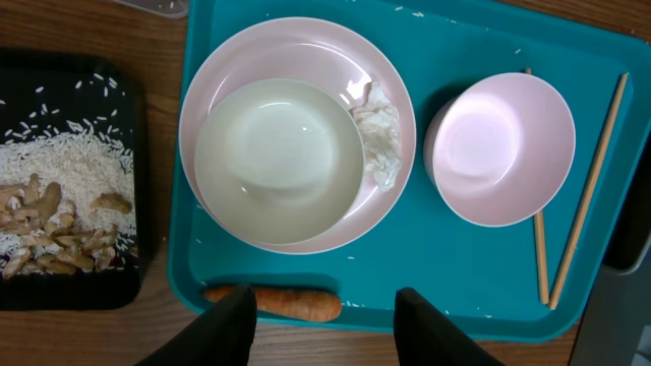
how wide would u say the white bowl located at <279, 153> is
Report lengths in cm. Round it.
12 cm.
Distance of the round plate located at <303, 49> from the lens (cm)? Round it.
26 cm.
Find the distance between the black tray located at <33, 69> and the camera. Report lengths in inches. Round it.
10 in.
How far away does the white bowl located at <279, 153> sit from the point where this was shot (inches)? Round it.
11 in.
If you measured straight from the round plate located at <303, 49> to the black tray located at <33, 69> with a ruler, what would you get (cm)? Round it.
20 cm.
